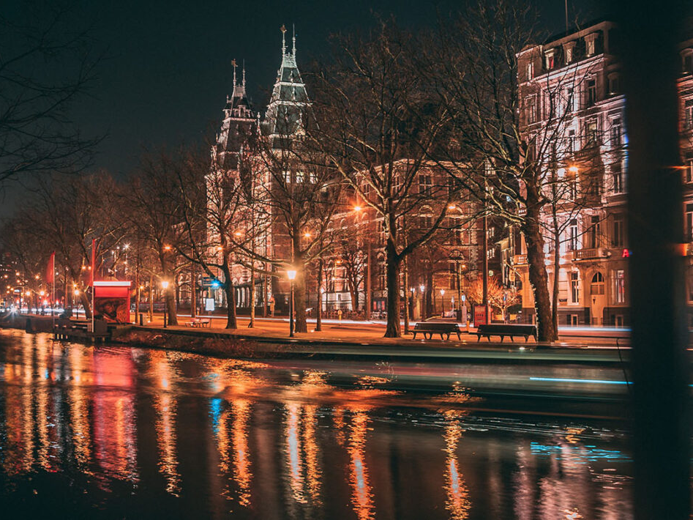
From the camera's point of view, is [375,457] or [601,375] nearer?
[375,457]

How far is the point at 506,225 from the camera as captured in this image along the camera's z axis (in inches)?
1112

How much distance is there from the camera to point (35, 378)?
1972 cm

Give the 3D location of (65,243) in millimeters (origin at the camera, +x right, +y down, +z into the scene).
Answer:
(-26268, -1543, 68819)

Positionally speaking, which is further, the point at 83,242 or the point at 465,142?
the point at 83,242

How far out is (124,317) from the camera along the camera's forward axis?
1859 inches

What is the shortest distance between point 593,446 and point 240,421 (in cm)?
556

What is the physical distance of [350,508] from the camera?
670cm

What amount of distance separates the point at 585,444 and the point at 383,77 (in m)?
22.9

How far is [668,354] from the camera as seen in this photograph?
2.44 meters

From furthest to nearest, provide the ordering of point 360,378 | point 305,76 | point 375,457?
point 305,76 → point 360,378 → point 375,457

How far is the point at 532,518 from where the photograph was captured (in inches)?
251

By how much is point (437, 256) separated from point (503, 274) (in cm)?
710

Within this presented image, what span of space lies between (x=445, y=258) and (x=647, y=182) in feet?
238

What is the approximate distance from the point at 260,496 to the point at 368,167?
2619 cm

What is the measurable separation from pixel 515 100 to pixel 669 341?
25.6 metres

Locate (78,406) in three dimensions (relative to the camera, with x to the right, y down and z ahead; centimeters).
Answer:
(-511, 280, 1403)

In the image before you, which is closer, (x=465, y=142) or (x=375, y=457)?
(x=375, y=457)

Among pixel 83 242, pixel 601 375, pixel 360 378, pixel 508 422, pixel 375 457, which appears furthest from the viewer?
pixel 83 242

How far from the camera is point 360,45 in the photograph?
3093 centimetres

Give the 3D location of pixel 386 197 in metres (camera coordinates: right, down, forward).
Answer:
(1.77, -2.76, 32.19)

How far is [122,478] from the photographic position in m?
8.02

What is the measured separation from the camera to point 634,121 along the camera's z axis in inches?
103
